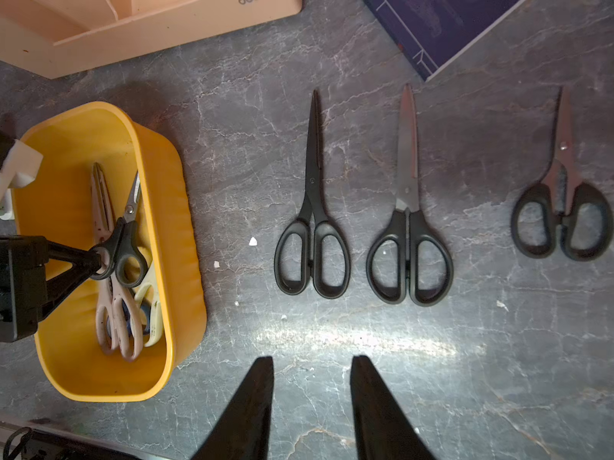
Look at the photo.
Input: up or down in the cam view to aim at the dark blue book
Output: up
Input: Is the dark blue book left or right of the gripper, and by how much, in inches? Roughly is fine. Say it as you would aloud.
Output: four inches to the right
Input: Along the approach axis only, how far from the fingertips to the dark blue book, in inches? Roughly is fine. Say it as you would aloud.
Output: seven inches
